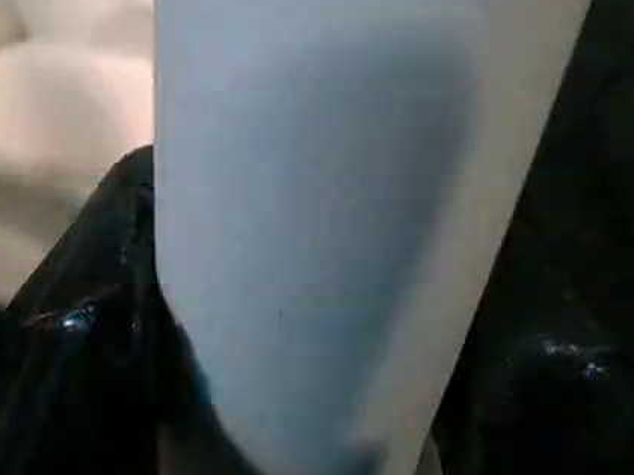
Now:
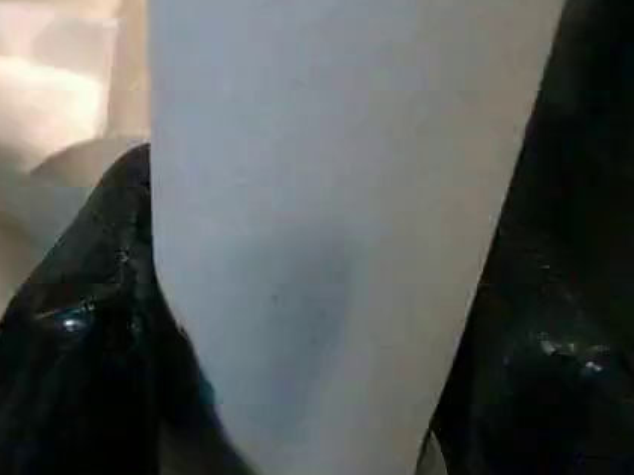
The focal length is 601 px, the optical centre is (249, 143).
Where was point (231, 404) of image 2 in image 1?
moved
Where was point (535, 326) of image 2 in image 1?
on the gripper
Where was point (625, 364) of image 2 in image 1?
on the gripper
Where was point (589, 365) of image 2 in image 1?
on the gripper
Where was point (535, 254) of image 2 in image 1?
on the gripper
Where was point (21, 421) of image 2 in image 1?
on the gripper
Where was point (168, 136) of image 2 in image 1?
moved
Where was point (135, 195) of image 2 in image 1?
on the gripper
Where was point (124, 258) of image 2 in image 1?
on the gripper
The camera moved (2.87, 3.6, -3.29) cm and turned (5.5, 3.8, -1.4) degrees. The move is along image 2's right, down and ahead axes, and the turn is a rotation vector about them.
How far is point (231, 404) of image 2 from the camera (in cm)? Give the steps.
In image 1: it moved, so can't triangulate
Estimated depth ≈ 6.7 cm
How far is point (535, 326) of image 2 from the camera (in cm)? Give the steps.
In image 1: it moves with the camera, so can't triangulate
Estimated depth ≈ 6.1 cm
